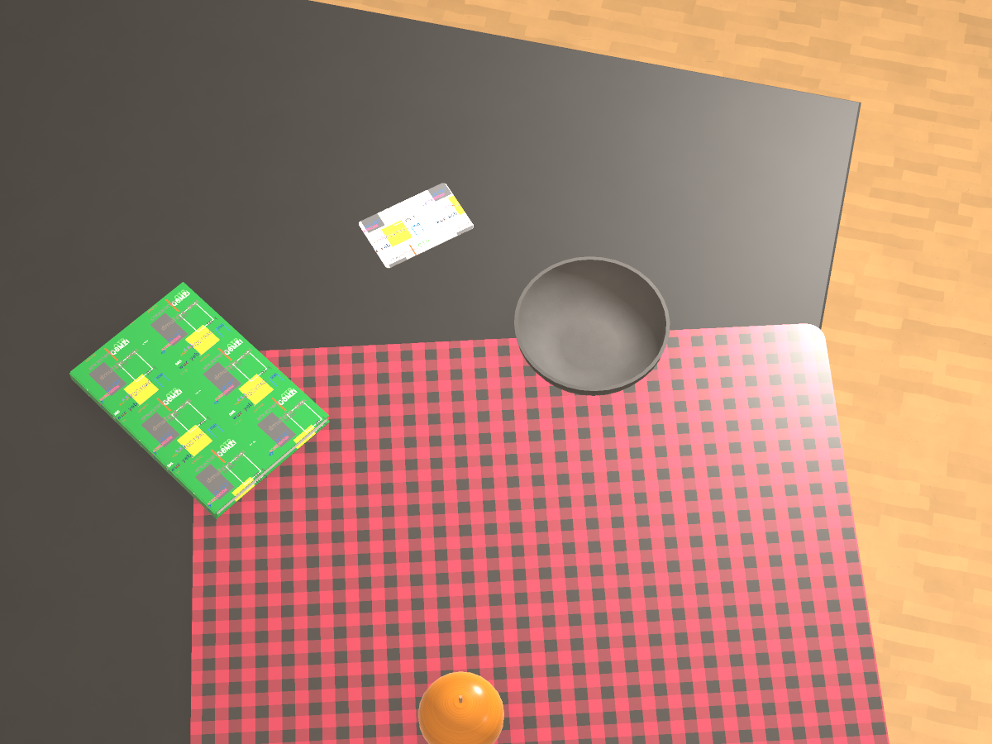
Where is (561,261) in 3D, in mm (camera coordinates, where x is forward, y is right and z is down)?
(1706, 55, -92)

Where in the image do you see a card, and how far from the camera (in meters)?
(416, 225), 1.773 meters

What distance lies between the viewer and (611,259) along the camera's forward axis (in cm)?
170.6

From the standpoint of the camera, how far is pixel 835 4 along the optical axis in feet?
9.668

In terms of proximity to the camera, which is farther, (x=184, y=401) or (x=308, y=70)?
(x=308, y=70)

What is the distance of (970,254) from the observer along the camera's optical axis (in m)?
2.743

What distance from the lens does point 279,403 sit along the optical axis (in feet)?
5.490

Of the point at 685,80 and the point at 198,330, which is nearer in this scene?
the point at 198,330

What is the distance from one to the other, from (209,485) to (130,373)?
0.410 ft

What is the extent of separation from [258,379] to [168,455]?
0.098 meters

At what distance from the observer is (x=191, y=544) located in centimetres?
162.7

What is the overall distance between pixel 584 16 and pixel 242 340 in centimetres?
136.6

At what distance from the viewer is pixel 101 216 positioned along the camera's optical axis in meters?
1.777

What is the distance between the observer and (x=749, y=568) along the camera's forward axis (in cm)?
161.6

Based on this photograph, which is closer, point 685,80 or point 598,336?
point 598,336

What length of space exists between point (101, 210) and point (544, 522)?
0.483 meters

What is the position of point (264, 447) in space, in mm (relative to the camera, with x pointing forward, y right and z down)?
(1654, -186, 61)

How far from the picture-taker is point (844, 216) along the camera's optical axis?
2772 mm
